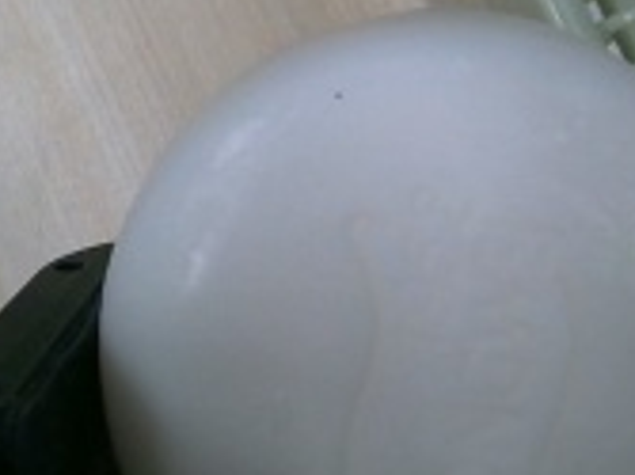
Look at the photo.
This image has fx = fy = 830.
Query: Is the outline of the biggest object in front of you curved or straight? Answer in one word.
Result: Curved
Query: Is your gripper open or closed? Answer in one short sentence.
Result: I can't tell from this view, because I can't see both fingers.
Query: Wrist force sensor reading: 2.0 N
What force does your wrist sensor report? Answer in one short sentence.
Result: My wrist force sensor reads 2.0 N.
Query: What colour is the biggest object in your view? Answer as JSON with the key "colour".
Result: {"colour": "white"}
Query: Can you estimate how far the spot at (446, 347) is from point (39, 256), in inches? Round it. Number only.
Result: 5
